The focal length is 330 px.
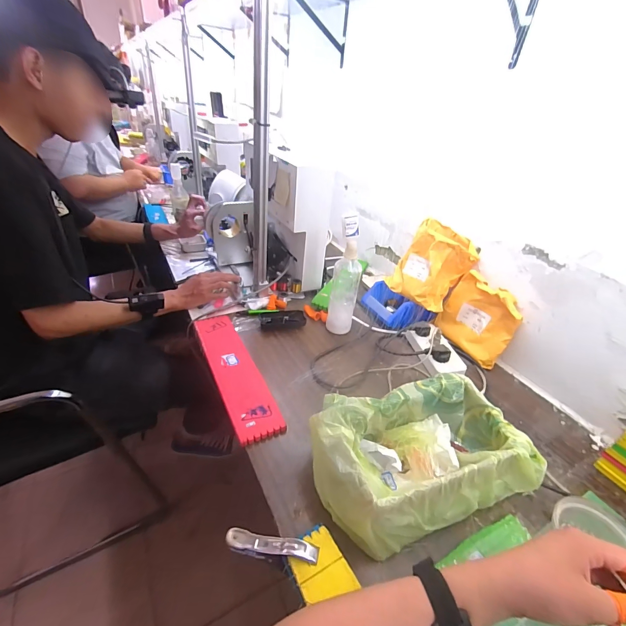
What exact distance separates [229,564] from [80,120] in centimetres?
125.3

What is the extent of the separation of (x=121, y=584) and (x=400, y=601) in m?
0.96

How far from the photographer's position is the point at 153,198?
1.54m

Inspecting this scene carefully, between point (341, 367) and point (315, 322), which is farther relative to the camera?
point (315, 322)

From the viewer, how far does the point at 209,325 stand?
0.74m

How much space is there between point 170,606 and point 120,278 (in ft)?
6.21

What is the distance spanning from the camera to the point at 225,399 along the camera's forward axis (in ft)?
1.90

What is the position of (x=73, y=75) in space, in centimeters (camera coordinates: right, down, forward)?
(-46.9, -46.5, 63.9)

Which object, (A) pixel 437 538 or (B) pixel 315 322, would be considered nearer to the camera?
(A) pixel 437 538

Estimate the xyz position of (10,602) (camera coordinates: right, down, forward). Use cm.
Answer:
(-77.3, 74.1, 83.8)

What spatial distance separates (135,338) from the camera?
0.83 m

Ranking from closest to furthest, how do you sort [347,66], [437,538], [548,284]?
[437,538] < [548,284] < [347,66]

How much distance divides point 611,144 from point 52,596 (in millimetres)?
1573

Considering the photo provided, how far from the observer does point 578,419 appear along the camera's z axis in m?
0.61

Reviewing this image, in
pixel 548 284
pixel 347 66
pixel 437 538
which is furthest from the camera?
pixel 347 66

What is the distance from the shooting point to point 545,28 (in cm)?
56.6

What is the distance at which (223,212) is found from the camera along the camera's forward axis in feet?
2.90

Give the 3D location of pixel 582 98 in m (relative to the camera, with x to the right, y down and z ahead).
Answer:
(0.454, -0.361, 0.550)

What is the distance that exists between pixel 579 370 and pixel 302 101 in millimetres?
1385

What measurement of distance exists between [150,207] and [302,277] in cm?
80.8

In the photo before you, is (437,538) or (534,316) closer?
(437,538)

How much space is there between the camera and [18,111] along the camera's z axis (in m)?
0.67

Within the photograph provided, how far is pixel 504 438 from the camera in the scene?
0.46 m
